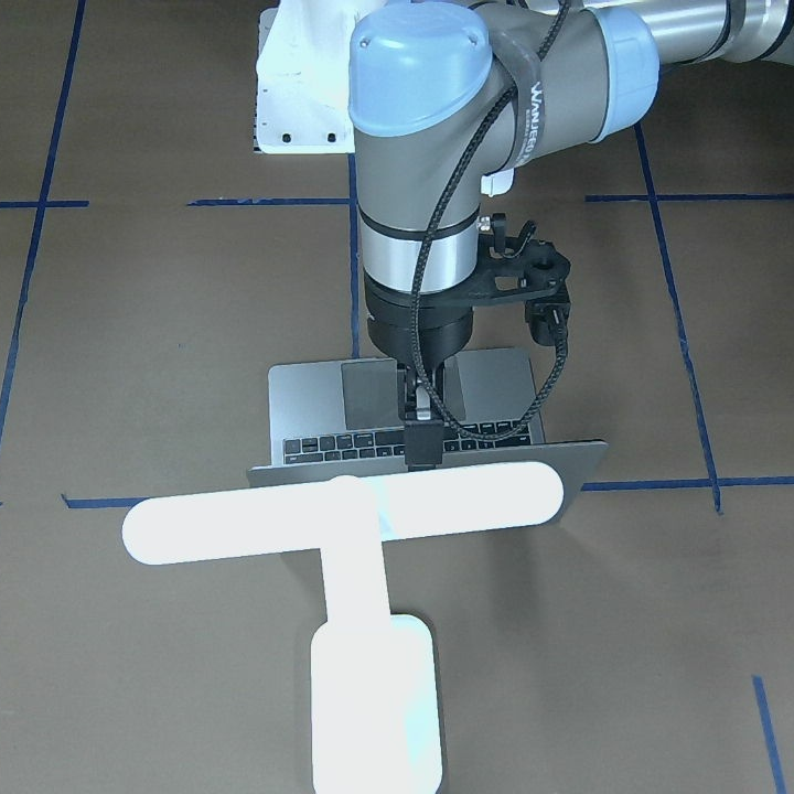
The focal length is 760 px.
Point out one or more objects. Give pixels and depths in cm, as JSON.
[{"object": "grey laptop", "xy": [335, 419], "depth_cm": 86.1}, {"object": "white desk lamp", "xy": [377, 675], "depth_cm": 43.5}]
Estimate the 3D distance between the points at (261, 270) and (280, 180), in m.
0.14
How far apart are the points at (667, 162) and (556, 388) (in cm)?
39.6
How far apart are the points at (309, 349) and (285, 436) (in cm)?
11.8
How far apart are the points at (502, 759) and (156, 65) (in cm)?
99.9
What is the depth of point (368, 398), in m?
0.87
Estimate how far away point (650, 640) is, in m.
0.78
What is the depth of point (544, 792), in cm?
72.4
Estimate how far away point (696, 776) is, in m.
0.73
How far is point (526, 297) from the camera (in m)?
0.49
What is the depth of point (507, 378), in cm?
89.1
